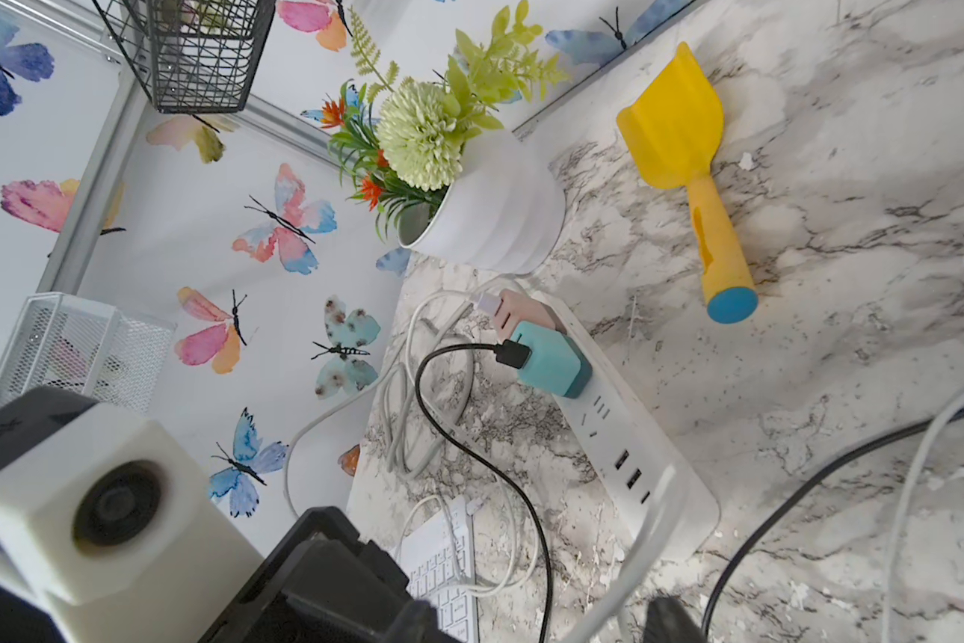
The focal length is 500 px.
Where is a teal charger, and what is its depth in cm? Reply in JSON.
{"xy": [555, 368], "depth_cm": 31.8}
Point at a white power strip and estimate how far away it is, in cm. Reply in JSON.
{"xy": [630, 448], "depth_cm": 28.8}
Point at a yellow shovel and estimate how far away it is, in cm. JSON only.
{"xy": [669, 125], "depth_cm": 36.0}
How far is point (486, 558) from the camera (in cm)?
41.5
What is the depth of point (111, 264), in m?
0.651
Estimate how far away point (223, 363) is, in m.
0.715
